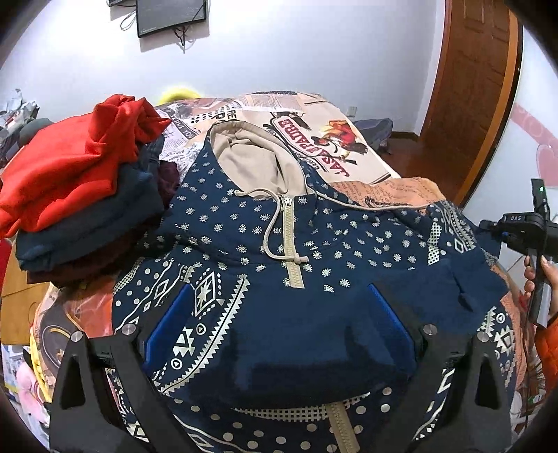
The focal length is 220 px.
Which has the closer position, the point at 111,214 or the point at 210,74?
the point at 111,214

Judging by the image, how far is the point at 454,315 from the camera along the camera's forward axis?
0.487 ft

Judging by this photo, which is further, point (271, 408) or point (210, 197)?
point (210, 197)

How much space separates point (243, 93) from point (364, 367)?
56.29 inches

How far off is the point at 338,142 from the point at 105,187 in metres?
0.527

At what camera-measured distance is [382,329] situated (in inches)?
3.37

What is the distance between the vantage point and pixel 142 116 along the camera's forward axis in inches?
9.32

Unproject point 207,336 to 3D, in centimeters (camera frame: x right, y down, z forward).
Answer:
(-6.9, 10.5, 17.4)

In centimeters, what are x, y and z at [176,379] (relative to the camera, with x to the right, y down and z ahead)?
(-9.7, 14.5, 14.4)

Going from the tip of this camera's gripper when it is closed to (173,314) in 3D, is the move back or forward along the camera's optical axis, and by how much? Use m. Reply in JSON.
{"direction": "back", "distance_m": 0.048}

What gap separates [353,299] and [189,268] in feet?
0.586

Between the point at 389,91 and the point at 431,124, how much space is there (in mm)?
548

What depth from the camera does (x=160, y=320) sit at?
2.88 inches

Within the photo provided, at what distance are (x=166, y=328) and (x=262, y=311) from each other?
13.6 cm

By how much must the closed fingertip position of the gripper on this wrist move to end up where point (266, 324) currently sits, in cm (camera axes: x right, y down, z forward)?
(-1.3, 6.0, 5.8)

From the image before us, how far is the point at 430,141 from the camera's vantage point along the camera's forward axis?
5.107ft

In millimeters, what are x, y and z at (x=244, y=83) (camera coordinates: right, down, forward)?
(-220, -884, 1112)

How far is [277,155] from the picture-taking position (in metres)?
0.339

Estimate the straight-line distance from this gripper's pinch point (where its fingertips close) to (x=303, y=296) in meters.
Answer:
0.096

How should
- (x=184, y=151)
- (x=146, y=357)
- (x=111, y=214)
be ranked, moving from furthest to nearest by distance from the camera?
(x=184, y=151)
(x=111, y=214)
(x=146, y=357)

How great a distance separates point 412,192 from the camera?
1.094ft

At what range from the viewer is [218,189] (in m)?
0.292

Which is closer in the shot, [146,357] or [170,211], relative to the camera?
[146,357]

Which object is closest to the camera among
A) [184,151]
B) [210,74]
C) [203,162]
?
[203,162]

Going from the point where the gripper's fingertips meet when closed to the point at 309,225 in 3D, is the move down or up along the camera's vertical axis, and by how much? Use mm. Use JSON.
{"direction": "up", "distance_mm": 34}

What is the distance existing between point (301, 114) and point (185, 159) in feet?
1.172

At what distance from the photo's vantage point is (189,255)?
0.238m
